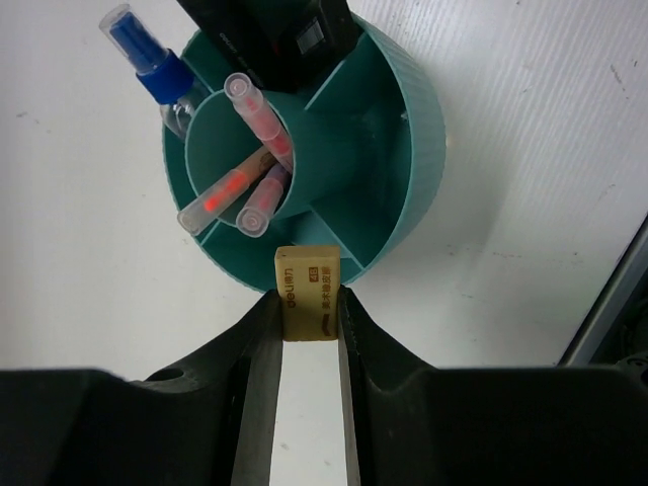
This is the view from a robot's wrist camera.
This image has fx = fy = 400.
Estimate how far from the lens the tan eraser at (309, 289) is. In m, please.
It's 0.139 metres away.
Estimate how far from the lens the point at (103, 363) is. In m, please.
It's 0.494 metres away.
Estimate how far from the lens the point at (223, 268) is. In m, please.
It's 0.230 metres away.
